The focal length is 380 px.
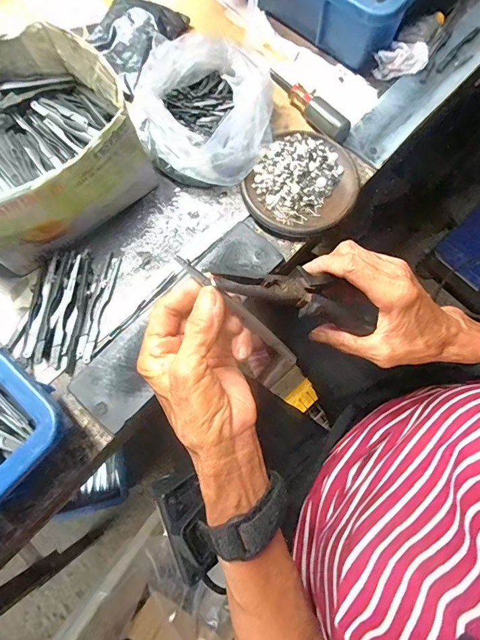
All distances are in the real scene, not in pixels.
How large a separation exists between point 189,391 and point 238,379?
1.93 inches

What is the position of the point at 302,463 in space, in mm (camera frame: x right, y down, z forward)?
(65, 150, 396)

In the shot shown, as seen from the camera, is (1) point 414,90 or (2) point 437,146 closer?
(1) point 414,90

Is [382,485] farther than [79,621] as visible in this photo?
No

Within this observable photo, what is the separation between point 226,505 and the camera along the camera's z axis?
232 mm

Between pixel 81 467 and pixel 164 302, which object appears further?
pixel 81 467

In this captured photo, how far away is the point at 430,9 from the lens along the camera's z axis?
1.351 ft

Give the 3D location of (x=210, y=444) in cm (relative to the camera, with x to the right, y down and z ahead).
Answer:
(-1.7, 7.3, 22.2)

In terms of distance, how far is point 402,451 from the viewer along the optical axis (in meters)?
0.31

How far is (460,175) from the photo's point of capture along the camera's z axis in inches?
39.26

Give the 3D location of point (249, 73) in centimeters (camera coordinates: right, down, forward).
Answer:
(1.0, -24.3, 37.3)

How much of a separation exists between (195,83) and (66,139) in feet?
0.49

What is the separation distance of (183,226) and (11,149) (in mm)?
155

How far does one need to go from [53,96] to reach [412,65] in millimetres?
365

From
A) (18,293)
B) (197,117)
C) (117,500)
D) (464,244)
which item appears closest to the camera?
(18,293)

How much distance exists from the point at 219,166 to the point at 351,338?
204 mm

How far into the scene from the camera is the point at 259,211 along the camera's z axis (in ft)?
1.17

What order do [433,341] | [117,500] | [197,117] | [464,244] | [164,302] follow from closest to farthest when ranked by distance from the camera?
[164,302]
[433,341]
[197,117]
[117,500]
[464,244]

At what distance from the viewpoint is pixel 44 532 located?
84.0cm

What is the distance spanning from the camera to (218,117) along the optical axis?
39.4 cm

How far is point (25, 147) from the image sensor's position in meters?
0.32

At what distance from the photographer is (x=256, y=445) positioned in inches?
9.80

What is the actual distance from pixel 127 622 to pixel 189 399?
0.63 m
